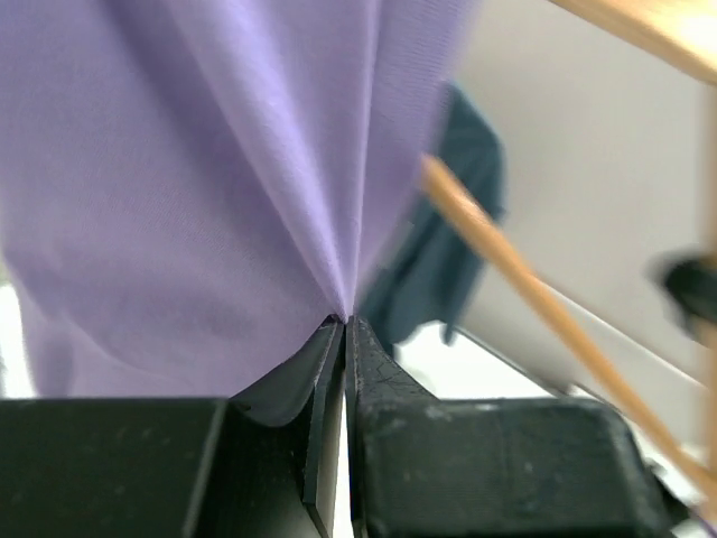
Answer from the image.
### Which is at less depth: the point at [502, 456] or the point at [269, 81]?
point at [502, 456]

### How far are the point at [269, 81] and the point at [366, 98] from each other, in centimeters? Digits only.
2.8

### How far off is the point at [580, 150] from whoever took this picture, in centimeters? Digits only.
64.6

